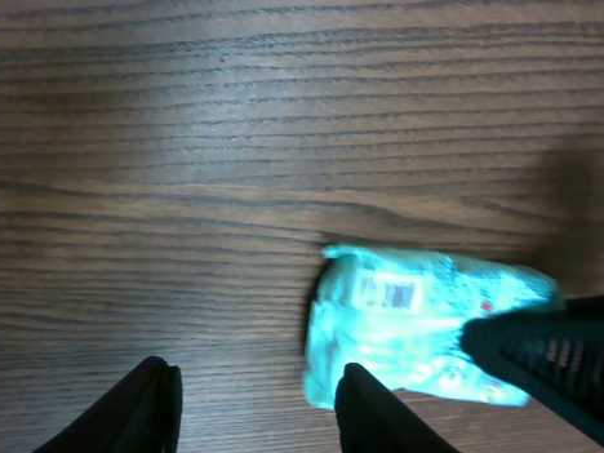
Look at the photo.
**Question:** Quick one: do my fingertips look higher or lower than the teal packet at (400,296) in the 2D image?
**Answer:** Lower.

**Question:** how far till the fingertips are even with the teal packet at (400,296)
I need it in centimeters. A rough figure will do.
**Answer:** Roughly 9 cm.

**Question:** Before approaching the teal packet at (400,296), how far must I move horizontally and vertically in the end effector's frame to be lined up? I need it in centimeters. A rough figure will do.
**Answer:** Right by 7 cm / down by 4 cm.

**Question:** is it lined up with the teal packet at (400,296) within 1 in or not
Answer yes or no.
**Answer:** No.

